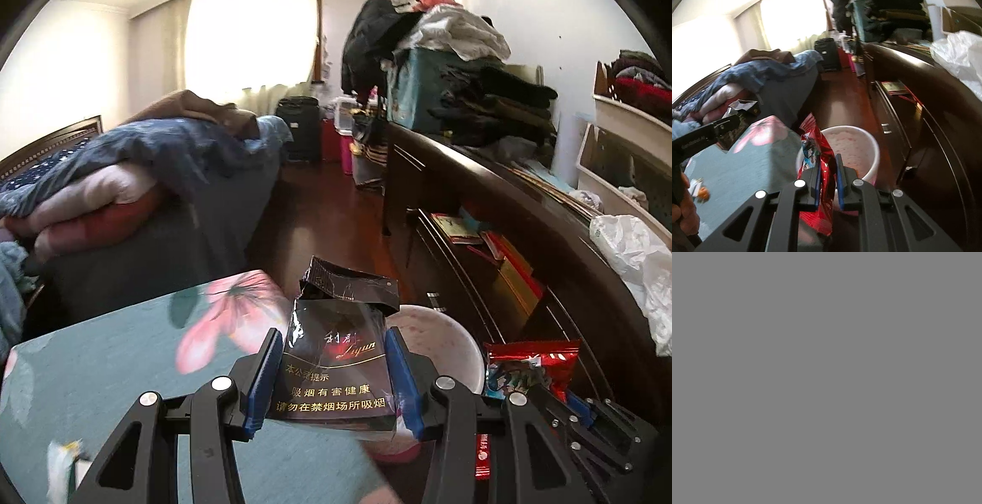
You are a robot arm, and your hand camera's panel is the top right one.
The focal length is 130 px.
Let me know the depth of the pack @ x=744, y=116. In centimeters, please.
About 16.3 cm.
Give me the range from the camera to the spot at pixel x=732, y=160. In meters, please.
About 0.275 m.
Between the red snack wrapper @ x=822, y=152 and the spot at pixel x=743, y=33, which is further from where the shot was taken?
The spot at pixel x=743, y=33.
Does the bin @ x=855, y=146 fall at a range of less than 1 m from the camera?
Yes.
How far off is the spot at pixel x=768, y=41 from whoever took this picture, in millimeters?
About 2464 mm.
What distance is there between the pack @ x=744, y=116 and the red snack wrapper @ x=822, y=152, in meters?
About 0.134 m.
